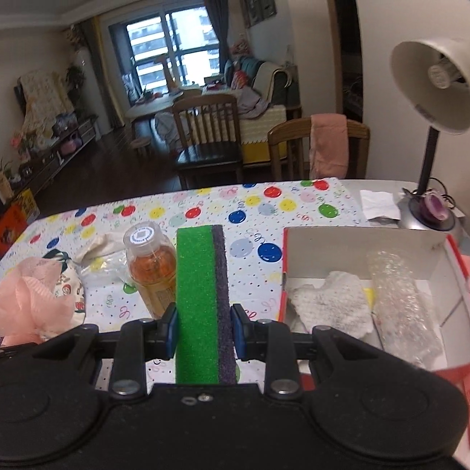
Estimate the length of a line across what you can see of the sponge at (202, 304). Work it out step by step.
Physical span ~ 2.5 cm
Edge pixels: (177, 305), (229, 304)
Span in the image = sqrt((229 - 177)**2 + (305 - 304)**2) = 52 px
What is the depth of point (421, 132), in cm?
55.7
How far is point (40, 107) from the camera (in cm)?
279.0
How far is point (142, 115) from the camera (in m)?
2.940
